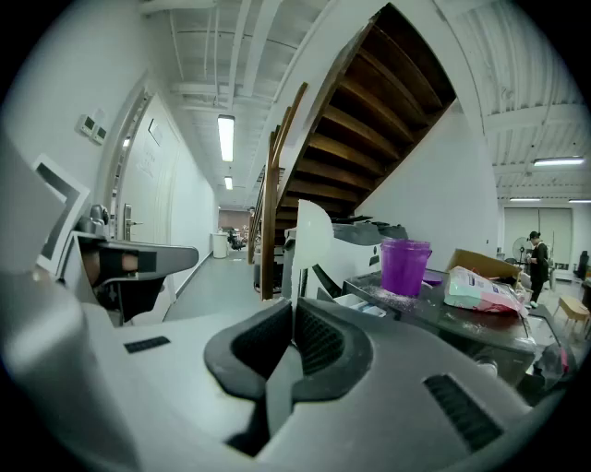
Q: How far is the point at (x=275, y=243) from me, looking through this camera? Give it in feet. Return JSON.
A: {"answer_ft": 6.6}
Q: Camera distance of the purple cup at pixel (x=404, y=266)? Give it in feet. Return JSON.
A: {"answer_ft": 1.1}
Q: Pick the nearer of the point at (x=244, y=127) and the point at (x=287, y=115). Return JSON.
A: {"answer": "point at (x=287, y=115)"}
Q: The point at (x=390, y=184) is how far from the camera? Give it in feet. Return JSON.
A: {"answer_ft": 5.0}
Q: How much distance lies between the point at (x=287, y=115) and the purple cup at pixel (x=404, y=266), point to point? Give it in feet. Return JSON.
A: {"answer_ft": 5.4}
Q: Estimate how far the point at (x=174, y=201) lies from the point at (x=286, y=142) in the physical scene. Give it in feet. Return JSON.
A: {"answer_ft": 5.7}
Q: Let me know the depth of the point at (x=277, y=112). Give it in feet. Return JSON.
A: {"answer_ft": 4.5}
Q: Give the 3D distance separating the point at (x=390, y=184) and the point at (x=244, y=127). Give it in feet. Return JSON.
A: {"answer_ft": 7.5}
